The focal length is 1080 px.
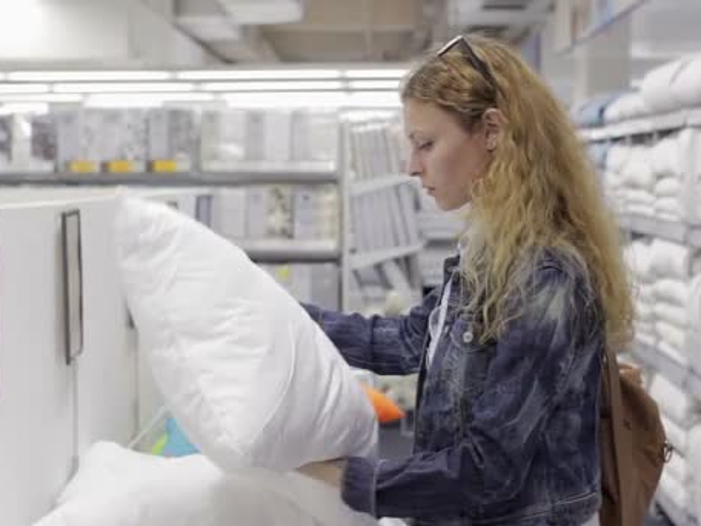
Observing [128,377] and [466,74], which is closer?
[466,74]

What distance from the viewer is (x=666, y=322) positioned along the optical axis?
13.3 feet

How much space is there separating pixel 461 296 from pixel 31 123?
4947mm

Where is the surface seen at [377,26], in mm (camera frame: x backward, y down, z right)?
(-13246, -2904, 331)

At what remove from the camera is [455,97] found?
1.51 metres

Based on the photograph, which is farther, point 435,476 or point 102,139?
point 102,139

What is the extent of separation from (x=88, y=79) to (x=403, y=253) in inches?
115

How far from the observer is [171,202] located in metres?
2.94

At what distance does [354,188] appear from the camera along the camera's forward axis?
5.94 m

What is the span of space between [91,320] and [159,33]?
8.41 metres

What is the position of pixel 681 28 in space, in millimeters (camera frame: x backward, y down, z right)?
(-9828, -2153, 3042)

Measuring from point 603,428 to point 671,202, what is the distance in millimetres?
2685

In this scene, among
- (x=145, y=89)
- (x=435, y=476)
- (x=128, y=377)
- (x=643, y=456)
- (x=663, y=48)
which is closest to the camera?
(x=435, y=476)

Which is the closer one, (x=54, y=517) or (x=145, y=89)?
(x=54, y=517)

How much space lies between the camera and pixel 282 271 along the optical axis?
18.7ft

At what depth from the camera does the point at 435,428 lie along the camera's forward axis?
4.91 ft

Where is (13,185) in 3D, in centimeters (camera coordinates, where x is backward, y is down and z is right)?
(-621, -44, -193)

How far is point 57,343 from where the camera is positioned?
1723mm

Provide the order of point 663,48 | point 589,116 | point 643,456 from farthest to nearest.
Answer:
1. point 663,48
2. point 589,116
3. point 643,456

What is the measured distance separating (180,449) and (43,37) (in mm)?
7637

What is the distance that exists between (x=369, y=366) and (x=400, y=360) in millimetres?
63

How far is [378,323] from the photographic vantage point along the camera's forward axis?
1.93m

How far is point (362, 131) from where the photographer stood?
20.4 ft
